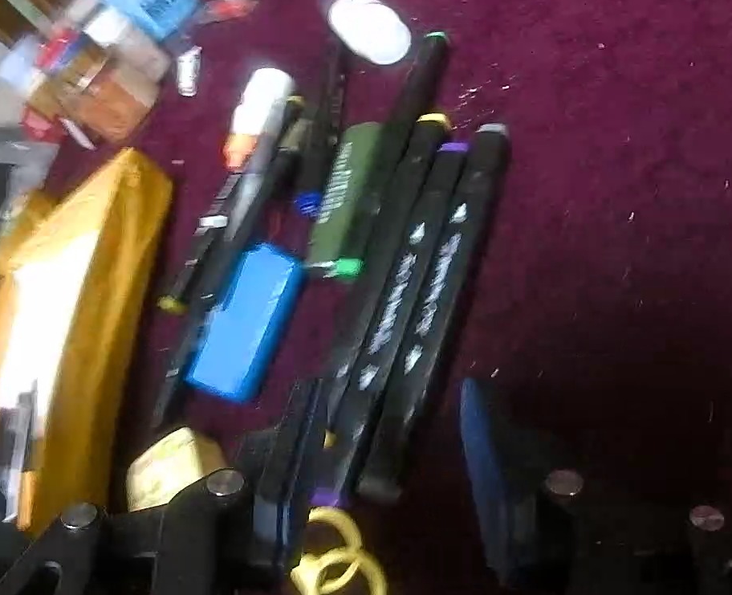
Input: Depth of point (362, 107) from the viewer?
[1] 18.0 cm
[2] 26.2 cm
[3] 12.3 cm
[4] 8.5 cm
Output: 2
Input: depth of point (649, 179)
[1] 15.4 cm
[2] 10.8 cm
Output: 1
Input: what is distance of point (530, 246) to the camera
[1] 8.8 cm
[2] 4.6 cm
[3] 17.1 cm
[4] 2.4 cm
Output: 3
Input: How much farther away does point (602, 92) sit than point (532, 478)?
[1] 10.3 cm
[2] 5.0 cm
[3] 21.3 cm
Output: 1
Input: Point (430, 418) — depth?
[1] 16.2 cm
[2] 9.9 cm
Output: 1
